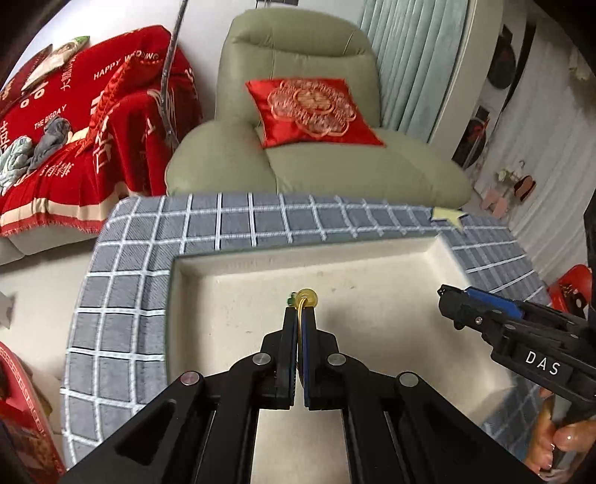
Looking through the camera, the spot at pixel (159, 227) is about 229 millimeters away.
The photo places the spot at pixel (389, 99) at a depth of 923 millimeters.
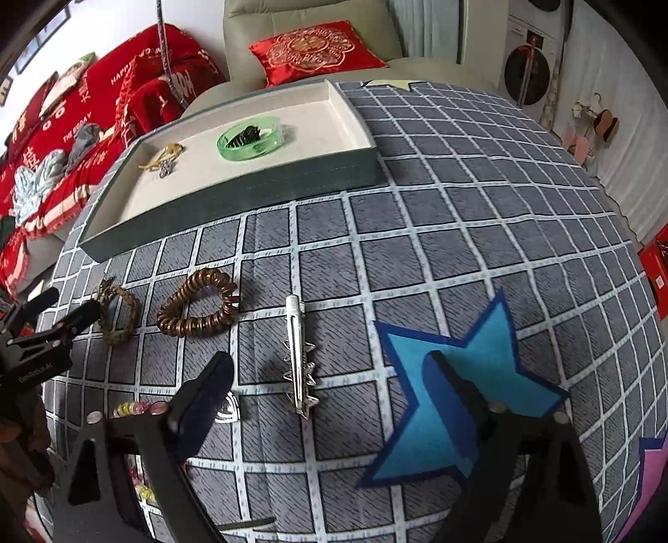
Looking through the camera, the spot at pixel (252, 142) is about 220 millimeters away.
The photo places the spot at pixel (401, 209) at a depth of 173 millimeters.
